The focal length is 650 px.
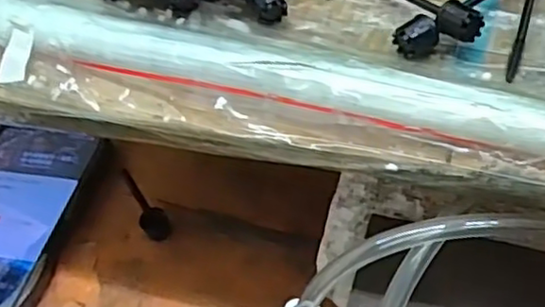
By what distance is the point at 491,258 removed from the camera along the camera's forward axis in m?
0.300

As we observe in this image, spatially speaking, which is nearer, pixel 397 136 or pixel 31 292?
pixel 397 136

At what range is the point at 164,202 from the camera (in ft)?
1.354

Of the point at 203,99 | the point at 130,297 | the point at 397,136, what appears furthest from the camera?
the point at 130,297

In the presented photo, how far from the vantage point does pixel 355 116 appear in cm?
24.9

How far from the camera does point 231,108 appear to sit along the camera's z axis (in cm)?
26.9

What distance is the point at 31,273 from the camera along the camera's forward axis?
0.392m

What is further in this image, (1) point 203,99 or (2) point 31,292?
(2) point 31,292

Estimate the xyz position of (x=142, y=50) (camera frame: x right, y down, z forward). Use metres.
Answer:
(-0.053, -0.044, 0.283)

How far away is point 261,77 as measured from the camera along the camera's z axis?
0.861ft

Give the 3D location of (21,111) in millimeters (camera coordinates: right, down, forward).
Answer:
(-107, -19, 302)

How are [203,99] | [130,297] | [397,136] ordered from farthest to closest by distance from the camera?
[130,297] → [203,99] → [397,136]

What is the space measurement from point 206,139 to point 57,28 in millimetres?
86

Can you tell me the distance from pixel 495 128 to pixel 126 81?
6.14 inches

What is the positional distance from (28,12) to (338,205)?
0.171 m

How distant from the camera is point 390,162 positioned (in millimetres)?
244

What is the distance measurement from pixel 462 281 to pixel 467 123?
0.099m

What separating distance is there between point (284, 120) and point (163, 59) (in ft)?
0.196

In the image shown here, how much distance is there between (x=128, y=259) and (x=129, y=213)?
29 mm

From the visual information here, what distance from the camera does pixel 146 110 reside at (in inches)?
11.05

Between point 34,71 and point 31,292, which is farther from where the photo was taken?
point 31,292

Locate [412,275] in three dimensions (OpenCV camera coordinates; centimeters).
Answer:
(5.3, 4.6, 24.1)

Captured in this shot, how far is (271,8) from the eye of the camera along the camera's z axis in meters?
0.288
